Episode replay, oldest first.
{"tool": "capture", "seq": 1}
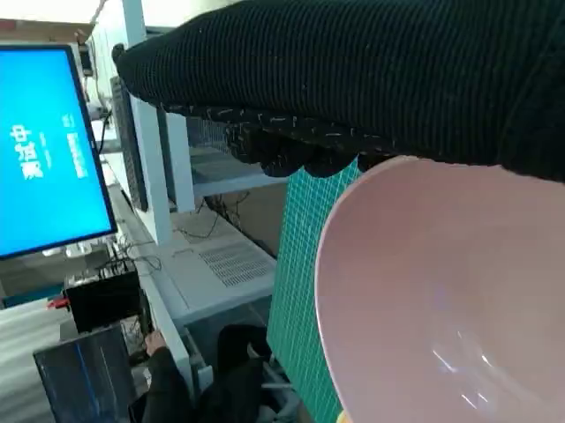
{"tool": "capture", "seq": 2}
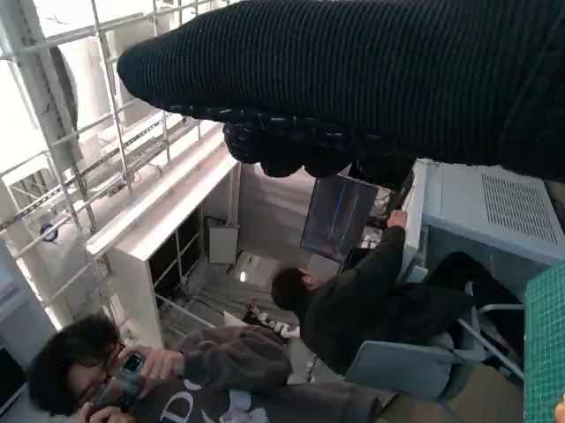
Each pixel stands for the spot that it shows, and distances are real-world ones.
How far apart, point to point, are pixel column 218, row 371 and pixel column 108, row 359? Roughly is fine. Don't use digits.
twenty-three centimetres
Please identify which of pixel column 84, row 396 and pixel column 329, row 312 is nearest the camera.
pixel column 84, row 396
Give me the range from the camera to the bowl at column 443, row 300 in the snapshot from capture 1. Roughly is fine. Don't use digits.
eighteen centimetres
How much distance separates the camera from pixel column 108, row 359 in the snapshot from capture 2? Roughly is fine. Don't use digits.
seventy-three centimetres
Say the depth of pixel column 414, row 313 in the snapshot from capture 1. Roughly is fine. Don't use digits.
nineteen centimetres
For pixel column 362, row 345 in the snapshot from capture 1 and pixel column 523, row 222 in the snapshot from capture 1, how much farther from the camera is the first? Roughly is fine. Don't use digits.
five centimetres
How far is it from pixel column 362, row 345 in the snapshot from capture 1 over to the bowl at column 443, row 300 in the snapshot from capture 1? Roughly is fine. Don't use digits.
five centimetres
